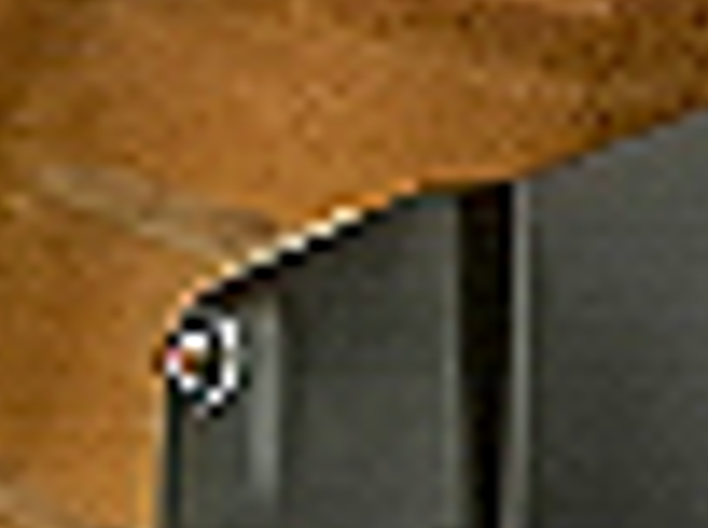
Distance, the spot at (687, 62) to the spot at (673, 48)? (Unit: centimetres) approximately 1.7 centimeters
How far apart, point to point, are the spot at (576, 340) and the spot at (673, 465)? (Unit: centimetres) approximately 8.6 centimeters
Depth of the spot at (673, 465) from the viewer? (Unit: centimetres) approximately 53.4 centimeters
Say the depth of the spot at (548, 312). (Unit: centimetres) approximately 60.9 centimeters
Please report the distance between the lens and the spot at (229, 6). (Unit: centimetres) approximately 120.9 centimeters
